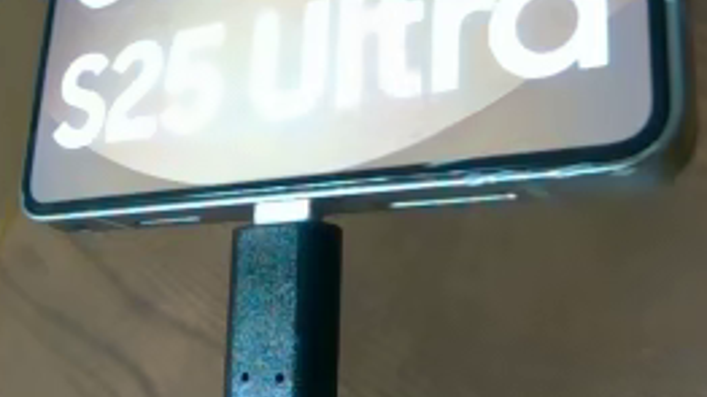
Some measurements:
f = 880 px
need distance point x=292, y=349 to point x=438, y=225
Use metres. Leave out the unit. 0.379
Estimate the camera's range to point x=290, y=225. Use metres. Leave out the unit. 0.092
Verify: point x=438, y=225 has smaller depth from the camera than point x=292, y=349. Reply YES or NO. NO
